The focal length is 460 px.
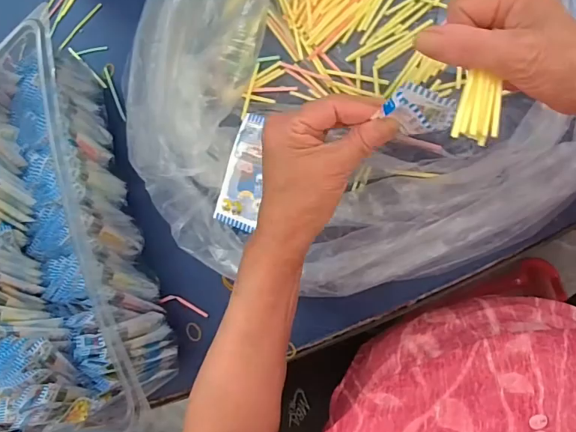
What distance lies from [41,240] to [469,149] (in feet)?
1.49

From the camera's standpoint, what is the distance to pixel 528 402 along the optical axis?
25.0 centimetres

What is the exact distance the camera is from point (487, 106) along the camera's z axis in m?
0.23

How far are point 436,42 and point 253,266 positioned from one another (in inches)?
7.67

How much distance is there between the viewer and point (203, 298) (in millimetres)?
471

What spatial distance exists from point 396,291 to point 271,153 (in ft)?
0.56

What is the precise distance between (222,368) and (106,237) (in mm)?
212

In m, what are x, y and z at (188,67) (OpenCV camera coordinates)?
(-0.099, -0.138, 0.419)

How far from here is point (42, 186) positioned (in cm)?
45.4

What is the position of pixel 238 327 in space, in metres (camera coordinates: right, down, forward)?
(-0.038, 0.081, 0.331)

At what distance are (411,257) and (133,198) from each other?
321 mm

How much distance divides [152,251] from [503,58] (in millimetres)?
415

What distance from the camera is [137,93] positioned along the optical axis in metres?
0.41

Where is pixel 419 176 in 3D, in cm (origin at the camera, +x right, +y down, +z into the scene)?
(11.0, -3.3, 37.7)

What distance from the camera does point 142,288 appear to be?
18.77 inches

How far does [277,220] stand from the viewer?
12.45 inches

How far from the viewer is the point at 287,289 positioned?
337 mm

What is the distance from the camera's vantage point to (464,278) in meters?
0.37
